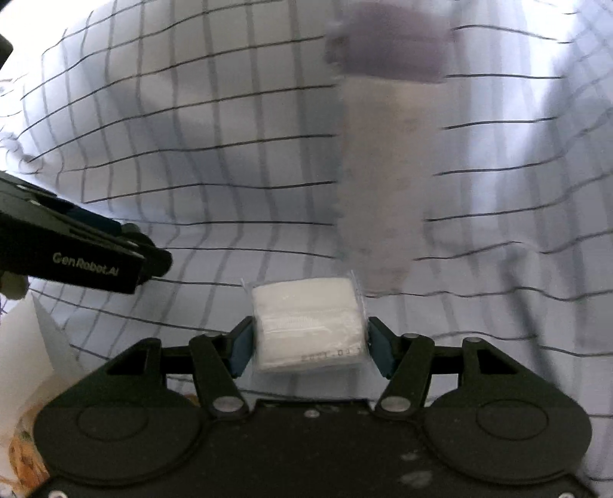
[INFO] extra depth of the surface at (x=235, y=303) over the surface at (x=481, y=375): 134 millimeters
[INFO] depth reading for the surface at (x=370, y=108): 110 millimeters
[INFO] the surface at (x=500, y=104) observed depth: 149 millimeters
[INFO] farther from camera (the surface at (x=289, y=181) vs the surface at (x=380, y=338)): The surface at (x=289, y=181)
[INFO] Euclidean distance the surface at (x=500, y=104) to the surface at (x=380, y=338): 177 millimeters
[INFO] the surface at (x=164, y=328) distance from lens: 179 millimeters
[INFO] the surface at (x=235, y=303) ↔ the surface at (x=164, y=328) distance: 56 millimeters
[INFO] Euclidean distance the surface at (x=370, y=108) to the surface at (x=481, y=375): 108 millimeters
